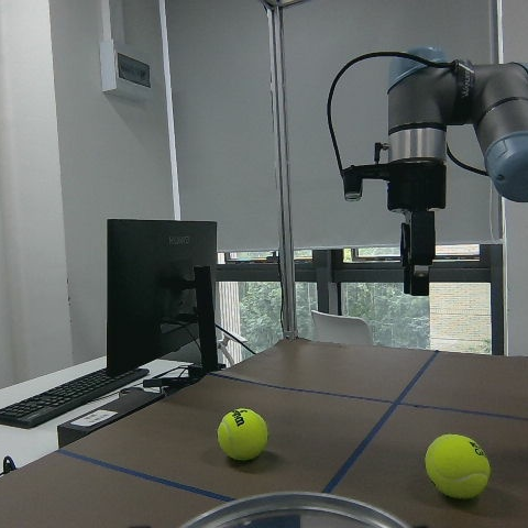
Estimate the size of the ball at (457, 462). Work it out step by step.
Actual span ≈ 6.6 cm
Opposite edges: (457, 435), (457, 497)
Span in pixels = 497 - 435 = 62 px
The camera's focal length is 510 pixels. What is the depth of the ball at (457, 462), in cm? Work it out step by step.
Distance from the camera = focal length * actual span / span in pixels = 510 * 6.6 / 62 = 54.3 cm
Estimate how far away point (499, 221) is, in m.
2.23
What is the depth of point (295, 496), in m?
0.57
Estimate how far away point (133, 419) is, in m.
0.87
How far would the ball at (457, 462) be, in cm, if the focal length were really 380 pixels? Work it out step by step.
Distance from the camera = focal length * actual span / span in pixels = 380 * 6.6 / 62 = 40.5 cm
